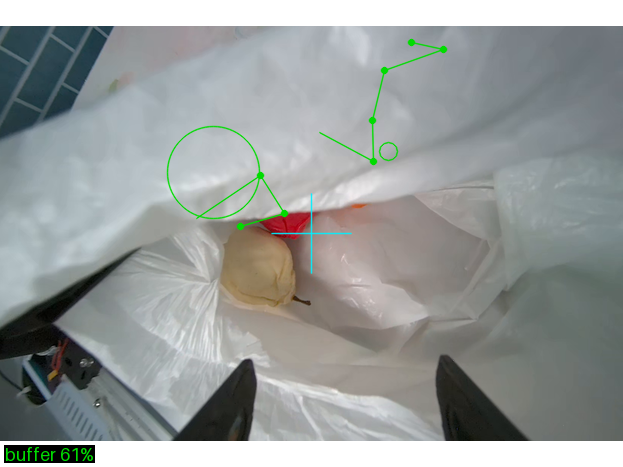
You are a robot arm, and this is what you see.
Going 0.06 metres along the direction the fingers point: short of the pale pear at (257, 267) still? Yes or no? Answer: yes
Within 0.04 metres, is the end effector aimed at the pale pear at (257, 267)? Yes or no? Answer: no
